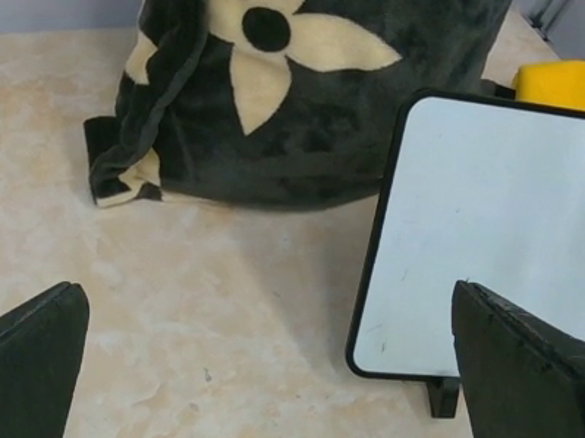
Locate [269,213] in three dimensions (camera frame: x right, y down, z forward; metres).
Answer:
(-0.022, -0.005, 0.558)

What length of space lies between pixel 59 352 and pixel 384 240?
1.056 feet

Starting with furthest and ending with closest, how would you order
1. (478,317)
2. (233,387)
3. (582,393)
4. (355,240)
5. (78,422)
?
1. (355,240)
2. (233,387)
3. (78,422)
4. (478,317)
5. (582,393)

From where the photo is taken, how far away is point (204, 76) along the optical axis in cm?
45.5

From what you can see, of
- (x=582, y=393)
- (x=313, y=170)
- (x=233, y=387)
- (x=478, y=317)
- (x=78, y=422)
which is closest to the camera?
(x=582, y=393)

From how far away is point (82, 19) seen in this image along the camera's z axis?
64.2cm

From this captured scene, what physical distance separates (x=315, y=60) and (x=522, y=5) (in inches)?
23.80

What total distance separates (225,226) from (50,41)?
0.881 feet

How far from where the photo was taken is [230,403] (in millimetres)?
446

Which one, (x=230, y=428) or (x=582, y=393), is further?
(x=230, y=428)

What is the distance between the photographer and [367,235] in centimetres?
57.6

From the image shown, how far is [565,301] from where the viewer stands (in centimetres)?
47.3

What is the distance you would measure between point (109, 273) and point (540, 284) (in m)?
0.320

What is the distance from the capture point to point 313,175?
51.4cm

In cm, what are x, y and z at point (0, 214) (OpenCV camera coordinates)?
(-22.8, -0.3, 48.3)

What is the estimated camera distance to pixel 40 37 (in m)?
0.615

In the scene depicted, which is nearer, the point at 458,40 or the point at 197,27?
the point at 197,27

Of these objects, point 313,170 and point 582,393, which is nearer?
point 582,393

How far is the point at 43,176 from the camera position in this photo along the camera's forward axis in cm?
51.6

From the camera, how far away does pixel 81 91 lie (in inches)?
23.06

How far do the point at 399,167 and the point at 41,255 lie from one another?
0.895 ft

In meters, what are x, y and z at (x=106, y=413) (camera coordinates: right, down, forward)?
(-0.125, 0.130, 0.417)
